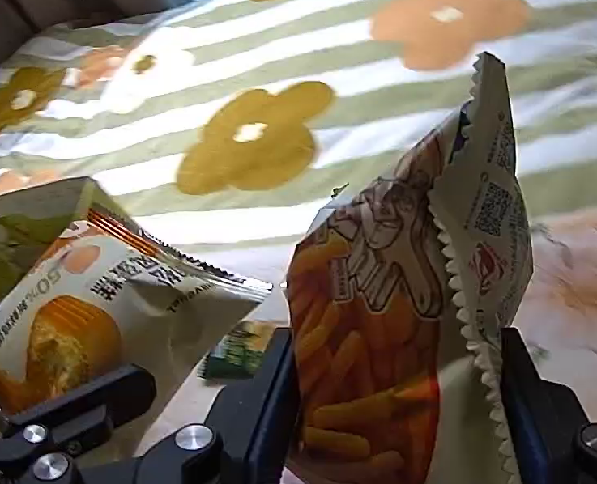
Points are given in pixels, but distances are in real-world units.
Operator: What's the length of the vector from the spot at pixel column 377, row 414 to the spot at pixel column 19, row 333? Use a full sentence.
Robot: The real-world distance between the spot at pixel column 377, row 414 and the spot at pixel column 19, row 333 is approximately 131 millimeters.
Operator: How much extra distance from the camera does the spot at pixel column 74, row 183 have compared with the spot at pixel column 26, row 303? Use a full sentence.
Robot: The distance from the camera to the spot at pixel column 74, row 183 minus the distance to the spot at pixel column 26, row 303 comes out to 253 millimeters.
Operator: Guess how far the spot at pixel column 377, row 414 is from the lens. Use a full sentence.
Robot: Along the camera's viewing axis, the spot at pixel column 377, row 414 is 92 millimeters out.
